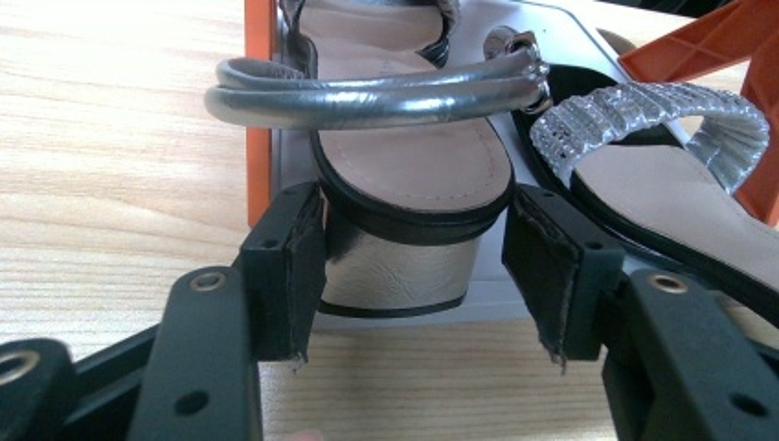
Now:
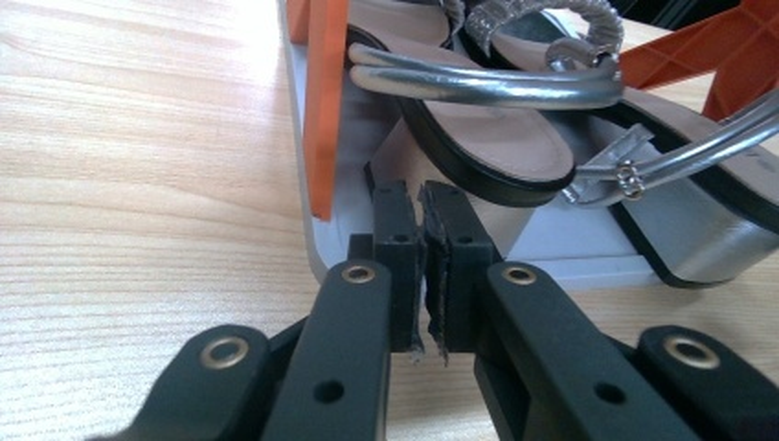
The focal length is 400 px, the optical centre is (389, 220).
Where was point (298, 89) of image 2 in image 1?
hidden
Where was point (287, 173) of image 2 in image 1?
[243, 185]
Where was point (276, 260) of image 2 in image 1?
hidden
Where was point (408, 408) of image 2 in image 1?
out of view
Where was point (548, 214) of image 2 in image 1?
hidden
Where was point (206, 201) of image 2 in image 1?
[150, 214]
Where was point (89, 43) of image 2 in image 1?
[63, 61]
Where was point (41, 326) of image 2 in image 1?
out of view
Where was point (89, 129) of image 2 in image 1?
[44, 143]
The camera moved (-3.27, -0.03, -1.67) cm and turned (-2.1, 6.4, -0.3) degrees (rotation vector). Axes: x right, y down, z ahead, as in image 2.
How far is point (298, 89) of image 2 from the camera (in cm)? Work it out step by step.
In image 1: hidden, so can't triangulate
Depth by eye: about 18.4 cm
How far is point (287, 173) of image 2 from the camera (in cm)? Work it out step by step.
In image 1: (243, 185)
Lens distortion: small
Corrected for the turn = (243, 185) rotated by (2.1, -6.4, 0.3) degrees = (189, 167)
Disparity in x = 189 - 287 = -98 px
Pixels from centre = 189 - 389 = -200 px
Depth = (focal length * move right - pixels from centre * move ahead) / disparity = (400 * (-3.27) - (-200) * (-1.67)) / (-98) = (-1308 - 334) / (-98) = -1642 / (-98) = 16.8 cm
